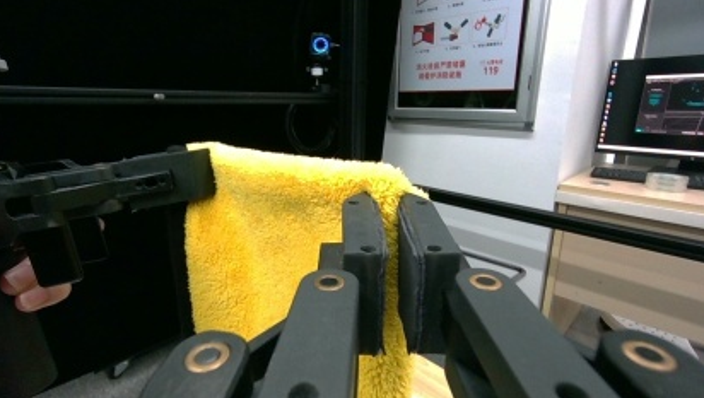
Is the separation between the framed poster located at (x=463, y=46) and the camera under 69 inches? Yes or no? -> Yes.
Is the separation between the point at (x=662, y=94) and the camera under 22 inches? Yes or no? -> No.
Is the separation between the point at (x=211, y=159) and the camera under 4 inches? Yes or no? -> No.
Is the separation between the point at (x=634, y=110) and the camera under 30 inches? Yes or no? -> No.
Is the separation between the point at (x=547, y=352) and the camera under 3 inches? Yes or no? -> Yes.
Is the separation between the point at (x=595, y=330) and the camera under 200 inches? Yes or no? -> Yes.
